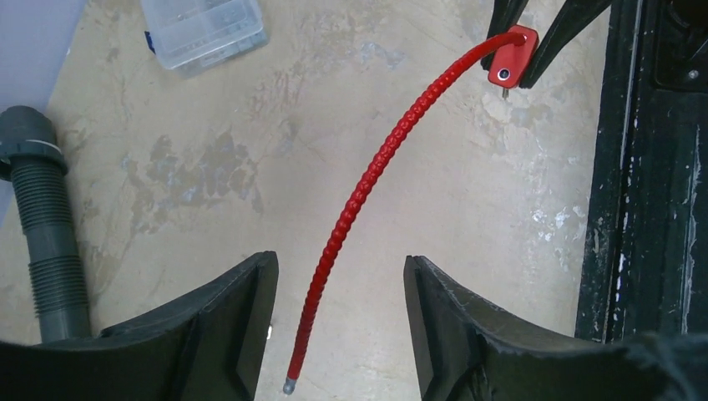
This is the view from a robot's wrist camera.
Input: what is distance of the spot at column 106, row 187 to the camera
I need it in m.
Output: 0.457
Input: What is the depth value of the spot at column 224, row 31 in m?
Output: 0.436
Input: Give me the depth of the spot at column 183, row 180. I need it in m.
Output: 0.448
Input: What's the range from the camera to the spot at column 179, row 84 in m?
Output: 0.474
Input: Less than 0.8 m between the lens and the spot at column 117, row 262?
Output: Yes.
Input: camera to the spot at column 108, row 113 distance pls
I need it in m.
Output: 0.477
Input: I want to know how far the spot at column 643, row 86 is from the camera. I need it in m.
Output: 0.412
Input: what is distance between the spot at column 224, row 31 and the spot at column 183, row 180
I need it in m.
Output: 0.190
